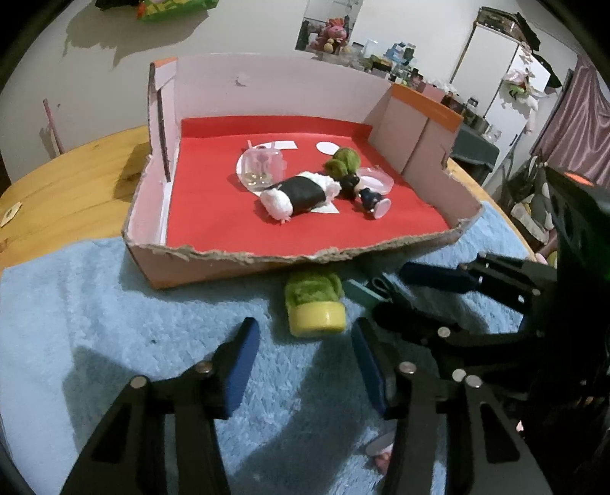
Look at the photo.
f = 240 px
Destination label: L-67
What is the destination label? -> The destination label is L-67.
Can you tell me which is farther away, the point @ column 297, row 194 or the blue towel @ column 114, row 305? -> The point @ column 297, row 194
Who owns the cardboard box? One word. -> Unknown
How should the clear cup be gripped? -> Gently, by its sides, without squeezing.
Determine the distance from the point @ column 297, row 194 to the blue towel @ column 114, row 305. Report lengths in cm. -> Approximately 14.7 centimetres
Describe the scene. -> An open cardboard box with a red bottom sits on a wooden table partly covered by a blue cloth, with several small items inside it. Black gripper fingers reach in from the bottom of the view near a small green and yellow object, and another dark robotic gripper is on the right. A cluttered room with a pinkish curtain is visible behind.
